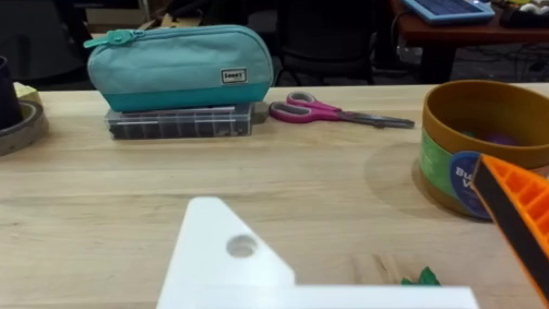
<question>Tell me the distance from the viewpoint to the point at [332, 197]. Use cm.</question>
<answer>44.1cm.</answer>
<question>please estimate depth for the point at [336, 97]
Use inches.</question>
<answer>Roughly 25.1in from the viewpoint.</answer>
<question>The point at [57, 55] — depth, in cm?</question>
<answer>I'd estimate 125.2cm.</answer>
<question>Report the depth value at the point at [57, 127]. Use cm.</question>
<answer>That's 59.4cm.</answer>
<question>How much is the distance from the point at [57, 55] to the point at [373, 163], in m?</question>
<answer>roughly 1.146m</answer>
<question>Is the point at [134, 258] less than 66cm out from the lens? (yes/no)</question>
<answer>yes</answer>
